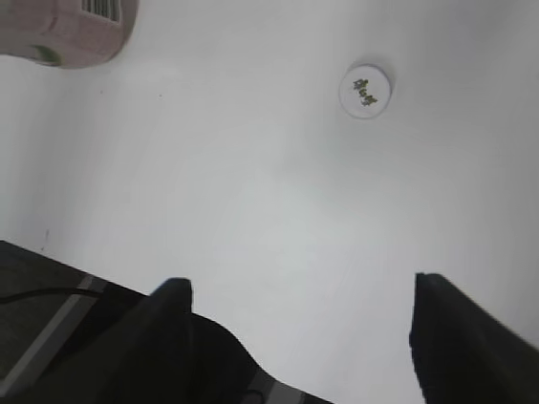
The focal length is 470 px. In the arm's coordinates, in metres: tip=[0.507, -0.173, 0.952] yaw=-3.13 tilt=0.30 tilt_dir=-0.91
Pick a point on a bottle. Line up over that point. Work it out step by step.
Bottle: at (67, 33)
Where the gripper would land: (349, 201)
Gap right in the picture ~ -0.141 m
Gap up in the picture ~ 0.092 m
Picture right, in the arm's axes = (cos(yaw), sin(yaw)) = (cos(-3.13), sin(-3.13)) = (-1.000, -0.012)
Picture up, in the arm's axes = (-sin(yaw), cos(yaw)) = (0.012, -1.000)
Move = gap right * picture right + gap up * picture up = -0.141 * (-1.000, -0.012) + 0.092 * (0.012, -1.000) = (0.142, -0.090) m
Target = tip + move = (0.507, -0.173) + (0.142, -0.090) = (0.649, -0.263) m
Distance to move = sqrt(0.142**2 + (-0.090)**2) = 0.168 m
Lined up to begin with (within 0.02 m)? 0.168 >= 0.02, so no
